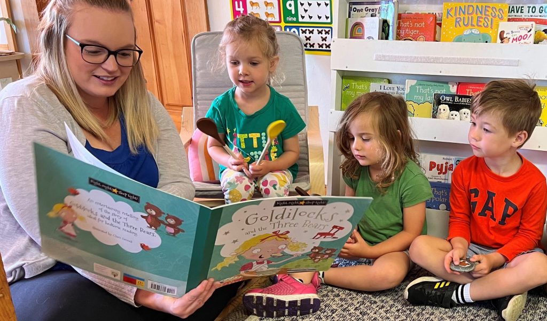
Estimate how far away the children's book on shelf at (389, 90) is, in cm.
211.3
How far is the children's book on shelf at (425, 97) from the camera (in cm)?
204.1
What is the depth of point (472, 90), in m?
1.970
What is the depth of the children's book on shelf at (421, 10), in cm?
204.1
